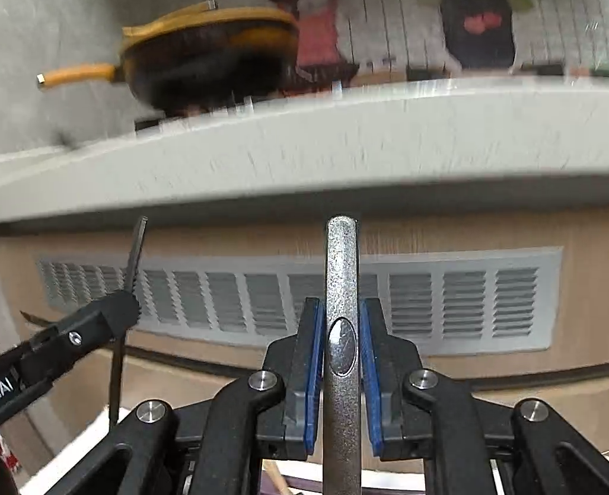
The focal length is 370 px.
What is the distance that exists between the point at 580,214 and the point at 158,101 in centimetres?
56.7

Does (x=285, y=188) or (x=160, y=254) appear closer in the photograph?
(x=285, y=188)

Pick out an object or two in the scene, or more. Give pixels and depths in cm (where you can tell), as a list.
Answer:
- grey vent grille (295, 300)
- yellow-rimmed black pan (212, 57): 43.8 cm
- silver speckled metal utensil (343, 288): 13.5 cm
- grey counter (372, 146): 20.3 cm

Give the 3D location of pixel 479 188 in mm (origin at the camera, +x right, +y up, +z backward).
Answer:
(111, 37, -212)

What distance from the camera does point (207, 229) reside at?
0.948 feet

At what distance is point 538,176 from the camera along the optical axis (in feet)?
0.582

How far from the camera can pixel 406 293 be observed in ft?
0.817

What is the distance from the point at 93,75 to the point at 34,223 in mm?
300

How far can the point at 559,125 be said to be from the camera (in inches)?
6.36

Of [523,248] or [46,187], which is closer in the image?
[523,248]

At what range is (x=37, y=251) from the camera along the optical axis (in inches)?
16.03

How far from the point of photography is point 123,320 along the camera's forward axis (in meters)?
0.153

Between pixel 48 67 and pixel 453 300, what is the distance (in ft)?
2.733

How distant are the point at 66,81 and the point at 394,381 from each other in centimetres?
71.5

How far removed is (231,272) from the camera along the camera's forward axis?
0.293m

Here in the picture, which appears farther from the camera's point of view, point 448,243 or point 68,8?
point 68,8

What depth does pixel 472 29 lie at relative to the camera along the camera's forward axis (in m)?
0.614

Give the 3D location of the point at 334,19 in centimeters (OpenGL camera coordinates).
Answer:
(5.8, 50.9, -70.3)
